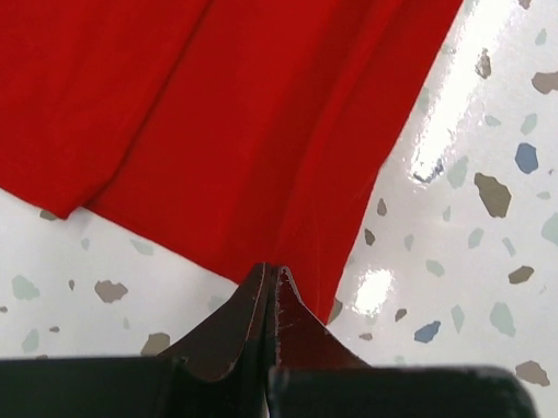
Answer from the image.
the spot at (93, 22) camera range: 21 cm
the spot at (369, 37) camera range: 21 cm
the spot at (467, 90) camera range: 21 cm
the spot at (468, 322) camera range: 22 cm
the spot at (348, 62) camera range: 21 cm
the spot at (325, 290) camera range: 22 cm
